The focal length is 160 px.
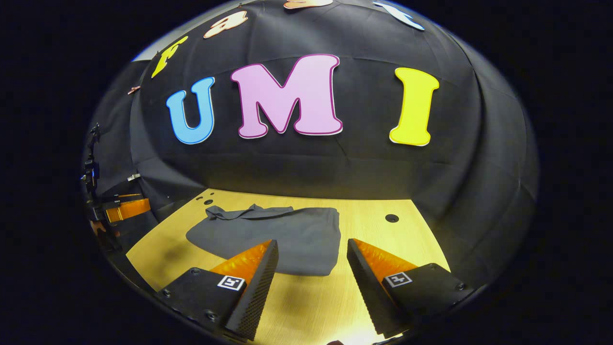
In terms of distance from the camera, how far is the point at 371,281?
6.7cm

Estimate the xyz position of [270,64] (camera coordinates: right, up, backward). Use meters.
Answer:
(-0.113, 0.390, -0.365)

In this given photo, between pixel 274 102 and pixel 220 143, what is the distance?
29.6 cm

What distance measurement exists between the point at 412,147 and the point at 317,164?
355 mm

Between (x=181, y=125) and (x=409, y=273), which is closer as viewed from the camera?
(x=409, y=273)

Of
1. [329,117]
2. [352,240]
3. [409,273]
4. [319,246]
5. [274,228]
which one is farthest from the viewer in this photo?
[274,228]

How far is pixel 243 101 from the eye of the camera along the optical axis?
44.3cm

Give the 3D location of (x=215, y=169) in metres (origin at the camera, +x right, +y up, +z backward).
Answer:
(-0.432, 0.020, -0.648)

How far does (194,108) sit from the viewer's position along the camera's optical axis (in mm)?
453

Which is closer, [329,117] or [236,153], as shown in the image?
[329,117]

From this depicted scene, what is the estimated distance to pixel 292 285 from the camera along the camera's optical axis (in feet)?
0.883

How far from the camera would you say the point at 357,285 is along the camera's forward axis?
252 millimetres

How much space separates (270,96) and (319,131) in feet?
0.672

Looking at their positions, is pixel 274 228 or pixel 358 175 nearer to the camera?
pixel 274 228

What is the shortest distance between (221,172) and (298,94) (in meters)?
0.519

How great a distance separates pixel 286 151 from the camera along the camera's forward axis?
534 mm

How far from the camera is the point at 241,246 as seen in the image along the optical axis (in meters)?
0.401

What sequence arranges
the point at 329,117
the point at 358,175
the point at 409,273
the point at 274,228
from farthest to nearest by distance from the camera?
the point at 358,175 → the point at 274,228 → the point at 329,117 → the point at 409,273

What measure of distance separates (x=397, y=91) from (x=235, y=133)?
0.573 m

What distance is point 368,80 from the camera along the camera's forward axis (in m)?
0.350

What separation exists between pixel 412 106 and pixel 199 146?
33.23 inches

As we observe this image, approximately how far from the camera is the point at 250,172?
62.8cm

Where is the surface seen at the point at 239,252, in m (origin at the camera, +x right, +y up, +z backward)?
(-0.203, -0.269, -0.373)
